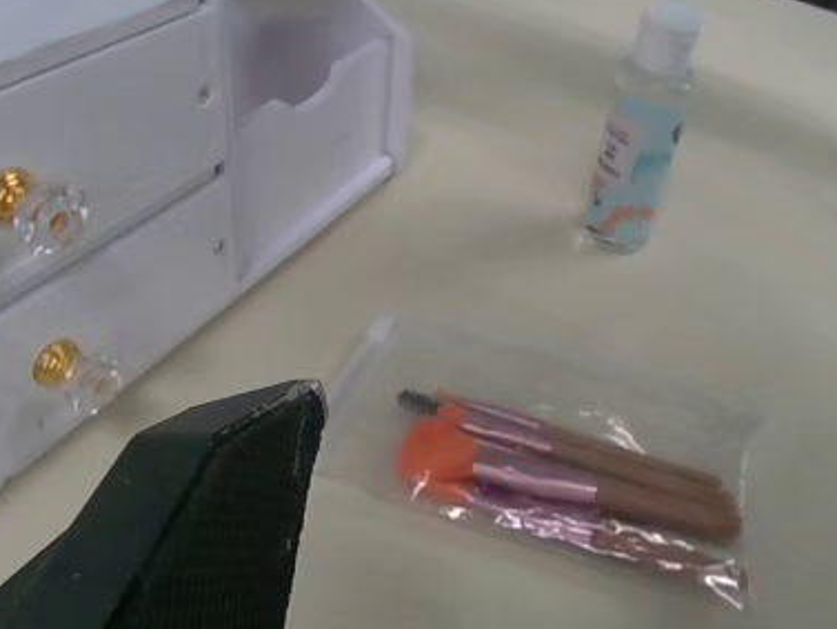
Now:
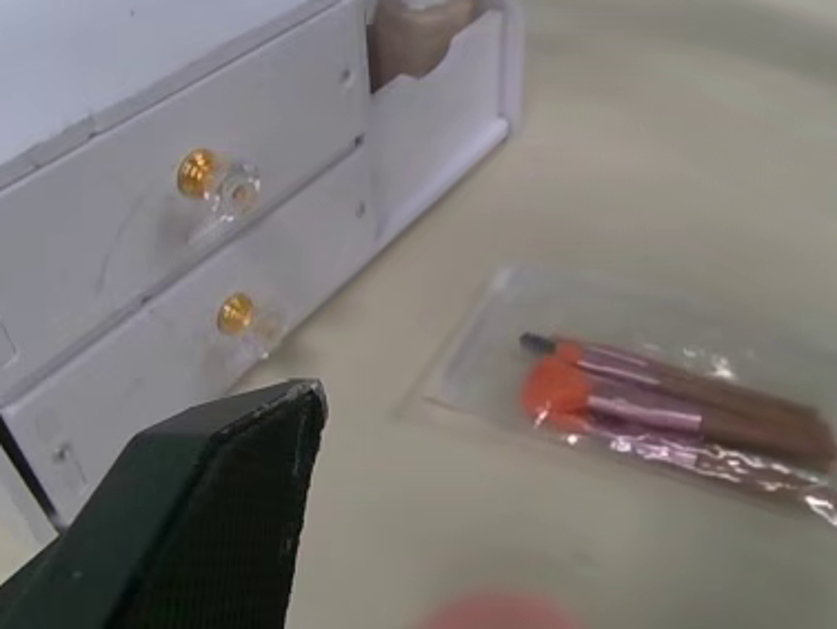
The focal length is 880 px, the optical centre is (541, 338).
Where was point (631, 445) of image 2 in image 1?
[519, 520]
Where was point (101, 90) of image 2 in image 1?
out of view
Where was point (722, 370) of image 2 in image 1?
[619, 434]
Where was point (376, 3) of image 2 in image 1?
[243, 17]
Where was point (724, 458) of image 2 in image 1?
[622, 535]
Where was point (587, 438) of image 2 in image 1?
[470, 512]
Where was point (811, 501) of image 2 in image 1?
[714, 581]
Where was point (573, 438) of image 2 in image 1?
[455, 512]
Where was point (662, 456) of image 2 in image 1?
[554, 533]
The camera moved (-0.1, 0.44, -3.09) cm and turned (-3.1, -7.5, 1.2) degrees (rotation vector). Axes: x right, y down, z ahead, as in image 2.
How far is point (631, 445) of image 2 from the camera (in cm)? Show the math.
Same point in image 1: (519, 520)
Lens distortion: small
With the camera's turn undone = (519, 520) rotated by (3.1, 7.5, -1.2) degrees = (638, 471)
Shift in y = 471 - 445 = 26 px
Pixels from centre = 471 - 338 = 133 px
Depth = (focal length × move down - pixels from centre × move ahead) / shift = (880 × 0.44 - 133 × (-3.09)) / 26 = (387.2 - (-410.97)) / 26 = 798.17 / 26 = 30.7 cm
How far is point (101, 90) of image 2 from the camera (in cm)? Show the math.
Same point in image 1: out of view, so can't triangulate
Depth by eye ≈ 23.1 cm
